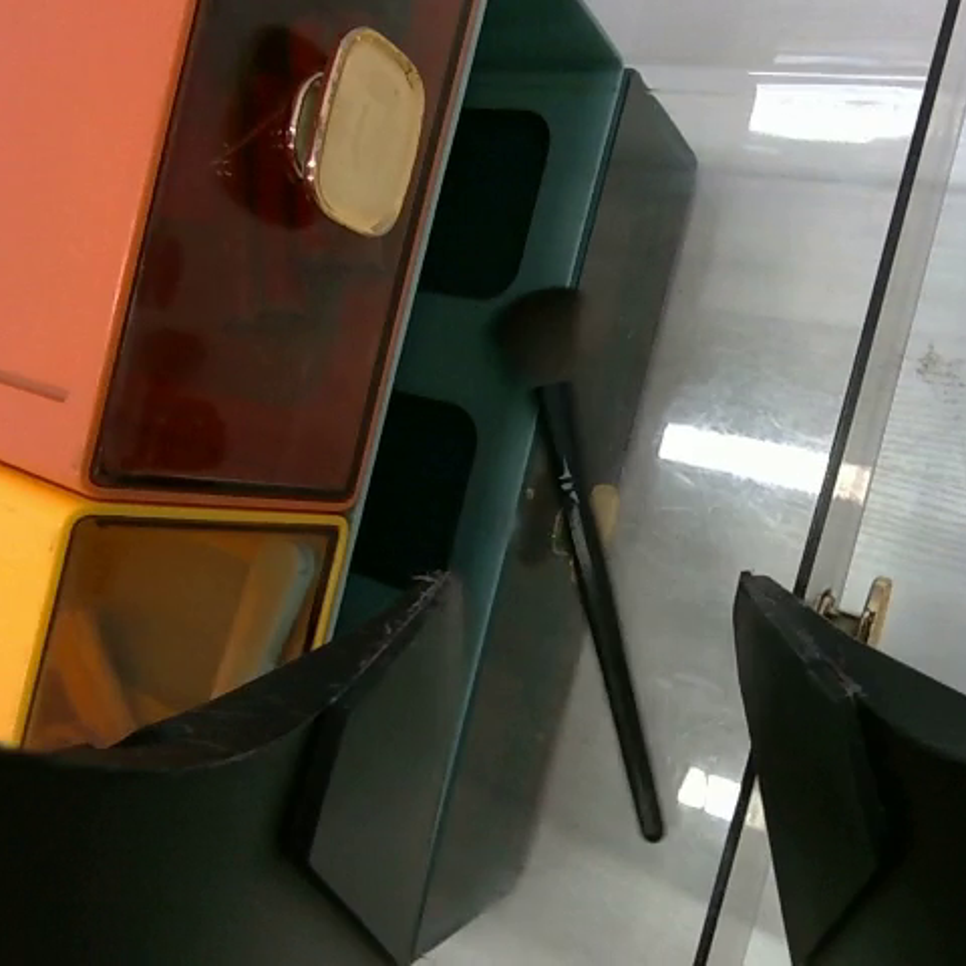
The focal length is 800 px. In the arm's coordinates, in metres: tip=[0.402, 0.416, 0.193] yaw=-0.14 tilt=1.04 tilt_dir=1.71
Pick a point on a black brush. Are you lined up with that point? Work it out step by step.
Black brush: at (608, 675)
Spot straight below the gripper: (800, 583)
Gap right in the image ≈ -0.080 m
Gap up in the image ≈ -0.039 m
Image right, in the arm's axes = (cos(yaw), sin(yaw)) = (cos(-0.14), sin(-0.14)) = (0.990, -0.140)
Image up, in the arm's axes = (-sin(yaw), cos(yaw)) = (0.140, 0.990)
Move = gap right × image right + gap up × image up = -0.080 × (0.990, -0.140) + (-0.039) × (0.140, 0.990) = (-0.085, -0.027) m
Goal = tip + move = (0.402, 0.416) + (-0.085, -0.027) = (0.317, 0.389) m
Distance to move = √((-0.085)² + (-0.027)²) = 0.089 m
Lined up (within 0.02 m)? 0.089 ≥ 0.02, so no
